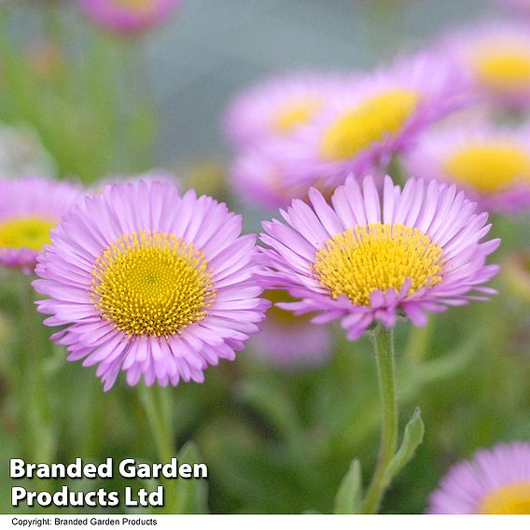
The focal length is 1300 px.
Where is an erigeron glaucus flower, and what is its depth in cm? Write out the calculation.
Pixel: (378, 253)
Opposite edges: (264, 260), (497, 245)
Size in the image = sqrt((497 - 264)**2 + (260 - 245)**2) = 233 px
Real size ~ 3.5 cm
Depth = focal length * real size / size in the image = 1300 * 3.5 / 233 = 19.5 cm
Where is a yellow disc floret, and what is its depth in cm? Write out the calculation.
Pixel: (377, 261)
Opposite edges: (313, 268), (440, 255)
Size in the image = sqrt((440 - 313)**2 + (268 - 255)**2) = 128 px
Real size ~ 1.9 cm
Depth = focal length * real size / size in the image = 1300 * 1.9 / 128 = 19.3 cm
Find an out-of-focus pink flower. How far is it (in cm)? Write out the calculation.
Pixel: (373, 119)
Opposite edges: (285, 174), (457, 71)
Size in the image = sqrt((457 - 285)**2 + (174 - 71)**2) = 200 px
Real size ~ 4.1 cm
Depth = focal length * real size / size in the image = 1300 * 4.1 / 200 = 26.6 cm
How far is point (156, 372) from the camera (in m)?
0.184
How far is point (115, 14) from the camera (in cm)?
36.0
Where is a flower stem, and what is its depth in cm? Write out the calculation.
Pixel: (387, 415)
Opposite edges: (374, 512), (389, 329)
Size in the image = sqrt((389 - 374)**2 + (512 - 329)**2) = 184 px
Real size ~ 2.8 cm
Depth = focal length * real size / size in the image = 1300 * 2.8 / 184 = 19.8 cm
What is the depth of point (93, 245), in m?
0.199
